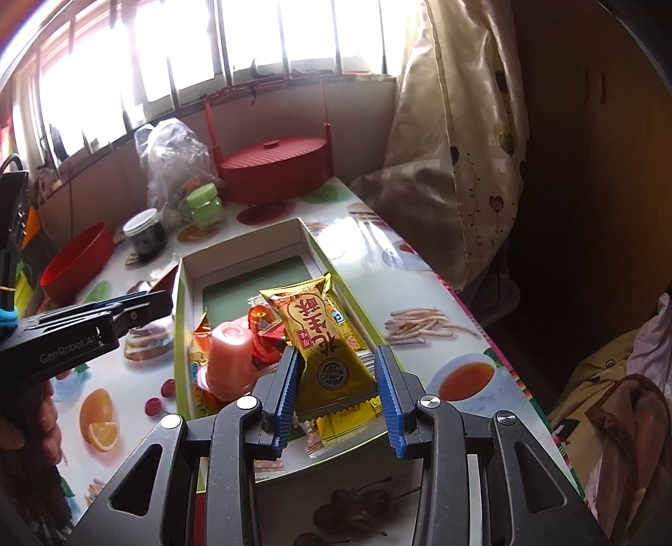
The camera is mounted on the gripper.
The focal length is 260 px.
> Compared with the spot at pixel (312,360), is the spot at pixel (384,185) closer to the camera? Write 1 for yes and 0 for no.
0
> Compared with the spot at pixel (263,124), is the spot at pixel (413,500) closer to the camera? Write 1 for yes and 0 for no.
1
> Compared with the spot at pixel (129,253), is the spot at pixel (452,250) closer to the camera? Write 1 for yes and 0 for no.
0
